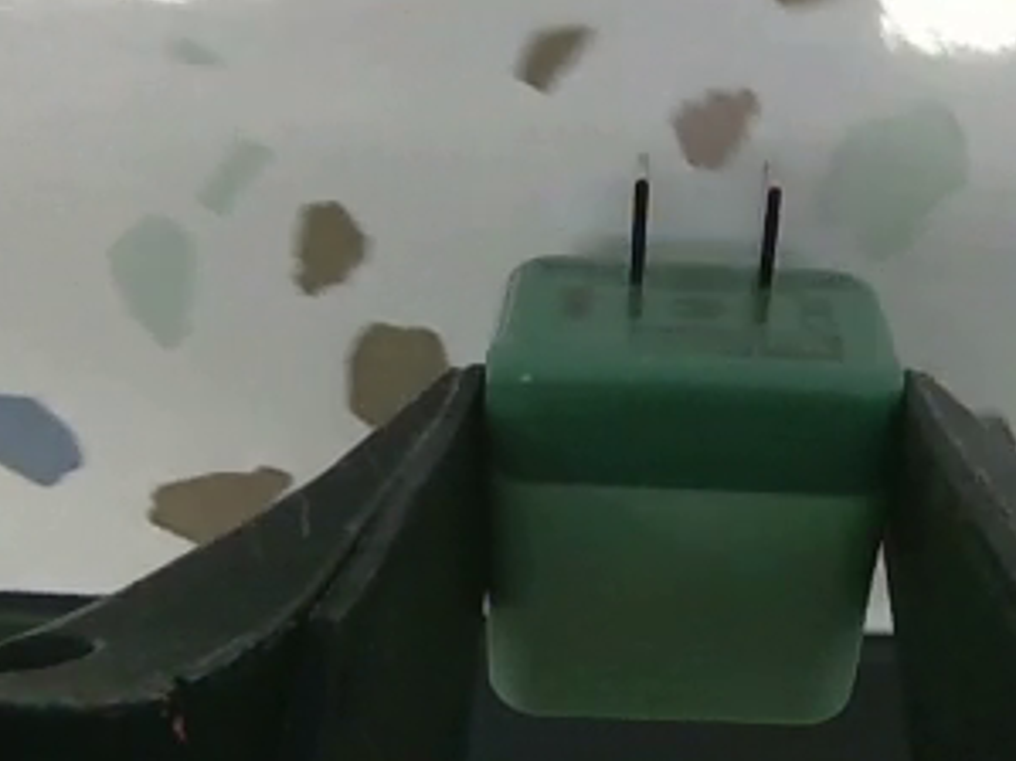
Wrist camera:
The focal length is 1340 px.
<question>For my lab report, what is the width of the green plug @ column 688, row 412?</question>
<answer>Roughly 4 centimeters.</answer>
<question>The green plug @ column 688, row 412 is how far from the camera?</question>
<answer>Roughly 13 centimeters.</answer>
